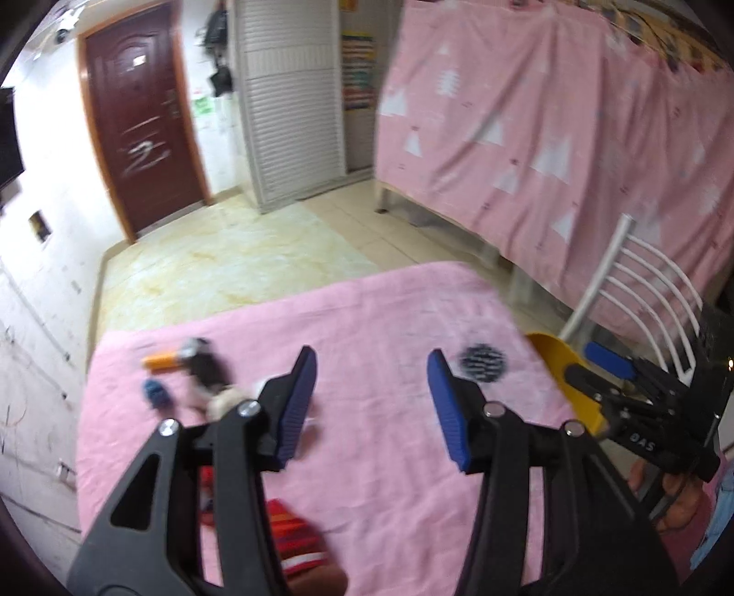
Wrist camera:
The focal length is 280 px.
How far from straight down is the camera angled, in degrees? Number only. 44
